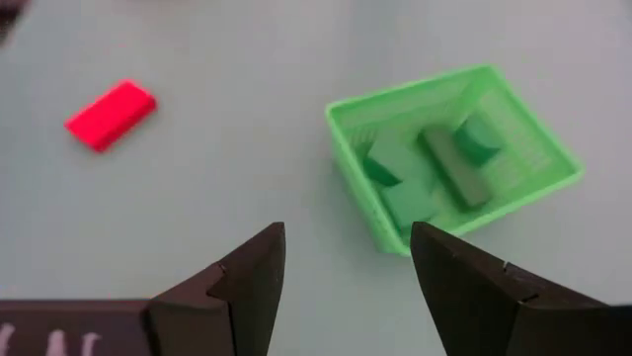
**Pixel <34, 115> is how far from the camera, in centimeters? Tell me briefly.**
Pixel <34, 115> appears at a camera distance of 25.2 cm.

**Pixel <530, 25> is how far from the camera, in centimeters? Tell me briefly.**
Pixel <530, 25> appears at a camera distance of 37.6 cm.

**Pixel <434, 278> is how far from the camera, in centimeters? Tell me briefly.**
Pixel <434, 278> appears at a camera distance of 8.8 cm.

**Pixel <467, 263> is how far from the camera, in centimeters? Tell me briefly.**
Pixel <467, 263> appears at a camera distance of 7.3 cm.

**Pixel <509, 161> is how far from the camera, in centimeters? Tell me briefly.**
Pixel <509, 161> appears at a camera distance of 25.1 cm.

**Pixel <261, 166> is how far from the camera, in centimeters? Tell me briefly.**
Pixel <261, 166> appears at a camera distance of 25.4 cm.

